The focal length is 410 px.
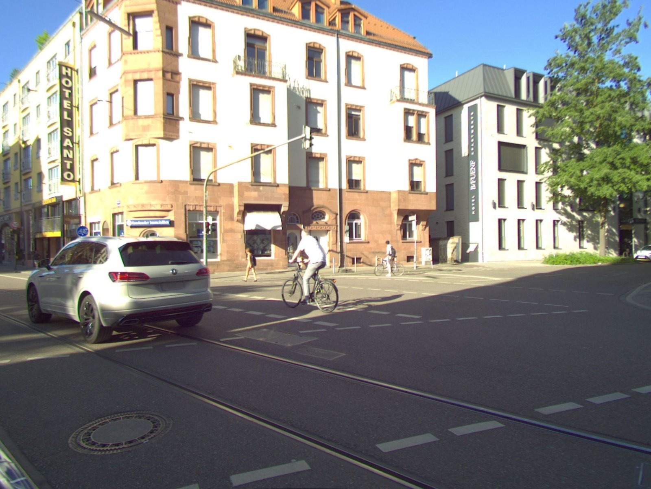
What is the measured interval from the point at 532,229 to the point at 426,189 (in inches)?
498

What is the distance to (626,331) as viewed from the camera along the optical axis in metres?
7.55

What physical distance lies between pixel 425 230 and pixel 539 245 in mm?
13474

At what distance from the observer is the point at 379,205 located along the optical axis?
29.1 metres

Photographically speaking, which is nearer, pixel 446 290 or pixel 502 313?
pixel 502 313

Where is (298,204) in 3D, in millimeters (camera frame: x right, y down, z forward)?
(-1781, -2492, 26090)

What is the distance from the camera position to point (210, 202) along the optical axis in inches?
923

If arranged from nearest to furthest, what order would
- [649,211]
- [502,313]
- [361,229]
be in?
[502,313] < [361,229] < [649,211]

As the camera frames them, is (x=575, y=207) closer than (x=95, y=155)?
No

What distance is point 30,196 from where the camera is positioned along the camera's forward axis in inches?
1322

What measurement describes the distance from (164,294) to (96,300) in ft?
4.71

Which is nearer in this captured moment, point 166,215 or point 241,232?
point 166,215

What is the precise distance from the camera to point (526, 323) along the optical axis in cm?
833

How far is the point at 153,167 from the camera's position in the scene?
22465 mm

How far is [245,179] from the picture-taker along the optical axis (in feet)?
77.5

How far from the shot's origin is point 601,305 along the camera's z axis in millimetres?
11381

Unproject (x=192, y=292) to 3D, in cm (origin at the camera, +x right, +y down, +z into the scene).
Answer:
(-184, 65, 555)

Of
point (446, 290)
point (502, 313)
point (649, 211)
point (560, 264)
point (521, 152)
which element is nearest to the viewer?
point (502, 313)

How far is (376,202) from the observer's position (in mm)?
28884

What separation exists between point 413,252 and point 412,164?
627cm

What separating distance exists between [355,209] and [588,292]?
15.7 m

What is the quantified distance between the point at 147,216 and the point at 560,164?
35.7 metres

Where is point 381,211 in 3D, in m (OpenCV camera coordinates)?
(3.96, -2.28, 29.13)
